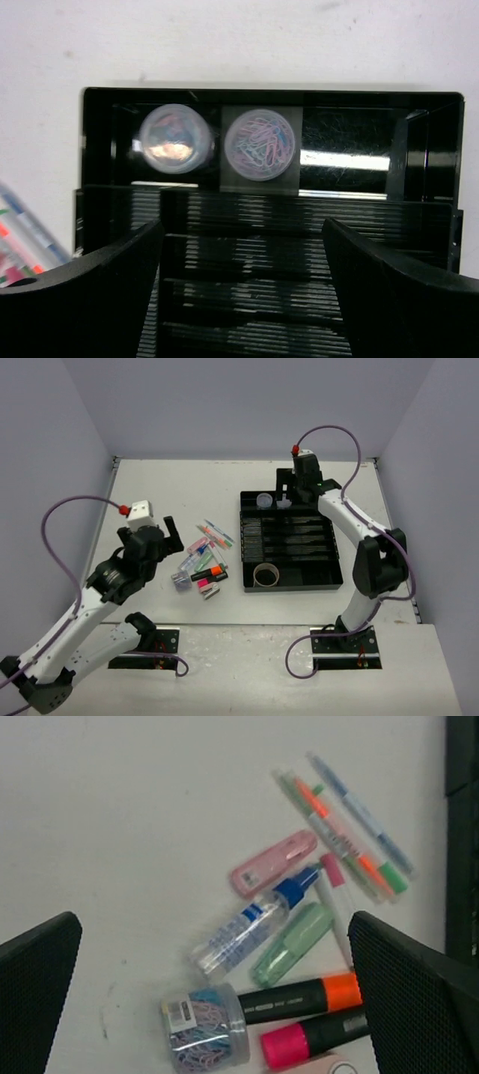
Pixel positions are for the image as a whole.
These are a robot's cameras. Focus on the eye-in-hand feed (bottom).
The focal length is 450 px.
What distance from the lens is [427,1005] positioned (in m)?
0.09

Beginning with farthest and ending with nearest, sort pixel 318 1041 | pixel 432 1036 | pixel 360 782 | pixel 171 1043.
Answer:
pixel 360 782 > pixel 318 1041 > pixel 171 1043 > pixel 432 1036

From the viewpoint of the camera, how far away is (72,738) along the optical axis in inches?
15.07

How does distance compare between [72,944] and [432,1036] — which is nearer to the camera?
[432,1036]

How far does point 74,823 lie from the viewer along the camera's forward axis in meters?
0.37

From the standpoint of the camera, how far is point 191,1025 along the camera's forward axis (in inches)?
12.08

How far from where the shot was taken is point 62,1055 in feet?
1.12

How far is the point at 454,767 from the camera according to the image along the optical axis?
42.6cm

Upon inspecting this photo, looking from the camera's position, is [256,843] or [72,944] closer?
[72,944]

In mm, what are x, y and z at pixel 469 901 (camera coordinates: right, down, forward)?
(190, 6, 376)

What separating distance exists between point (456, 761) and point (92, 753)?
33.6cm

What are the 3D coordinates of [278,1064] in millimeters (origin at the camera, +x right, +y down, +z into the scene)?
(30, 129, 353)

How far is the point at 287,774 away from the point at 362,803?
0.07 meters

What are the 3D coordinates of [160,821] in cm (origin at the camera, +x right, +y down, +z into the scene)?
(-6.8, -6.3, 38.4)

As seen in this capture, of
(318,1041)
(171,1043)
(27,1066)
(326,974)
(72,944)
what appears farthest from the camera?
(326,974)

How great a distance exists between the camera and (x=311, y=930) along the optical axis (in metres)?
0.38

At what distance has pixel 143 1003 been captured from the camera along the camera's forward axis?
357mm

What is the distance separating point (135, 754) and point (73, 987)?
0.20 meters

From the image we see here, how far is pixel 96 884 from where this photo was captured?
366 millimetres

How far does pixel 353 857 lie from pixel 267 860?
82 millimetres

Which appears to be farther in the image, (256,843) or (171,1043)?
(256,843)

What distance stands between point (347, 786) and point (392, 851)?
7.4 cm

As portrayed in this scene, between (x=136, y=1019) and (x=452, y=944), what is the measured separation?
0.27 meters
